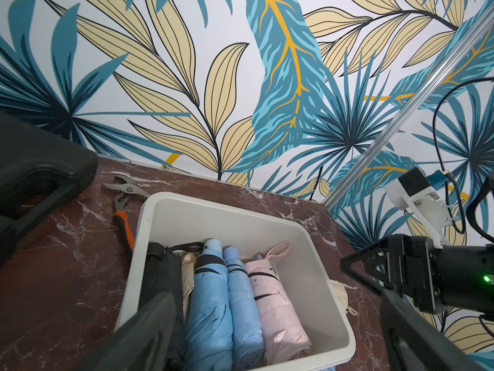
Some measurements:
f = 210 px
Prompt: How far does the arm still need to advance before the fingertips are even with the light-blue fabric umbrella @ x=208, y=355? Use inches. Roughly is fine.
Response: The approach depth from the fingertips to the light-blue fabric umbrella @ x=208, y=355 is about 3 inches.

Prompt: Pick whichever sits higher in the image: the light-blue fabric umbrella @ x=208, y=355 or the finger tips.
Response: In the image, the finger tips appear higher than the light-blue fabric umbrella @ x=208, y=355.

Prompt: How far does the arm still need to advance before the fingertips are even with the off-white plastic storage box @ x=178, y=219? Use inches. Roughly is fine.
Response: The approach depth from the fingertips to the off-white plastic storage box @ x=178, y=219 is about 8 inches.

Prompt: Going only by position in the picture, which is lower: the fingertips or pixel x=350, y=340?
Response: In the picture, pixel x=350, y=340 appears lower than the fingertips.

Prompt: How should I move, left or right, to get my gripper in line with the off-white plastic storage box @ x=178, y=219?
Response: The off-white plastic storage box @ x=178, y=219 is positioned to the gripper's left.

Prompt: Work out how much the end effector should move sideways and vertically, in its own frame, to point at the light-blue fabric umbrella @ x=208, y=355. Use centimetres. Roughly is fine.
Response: The sideways and vertical offset from the gripper's axis to the light-blue fabric umbrella @ x=208, y=355 is 8 centimetres left and 19 centimetres down.

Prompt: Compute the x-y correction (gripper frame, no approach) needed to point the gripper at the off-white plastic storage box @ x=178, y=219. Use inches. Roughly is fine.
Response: To center the off-white plastic storage box @ x=178, y=219 on the tool axis, the gripper moves 6 inches left and 4 inches down.

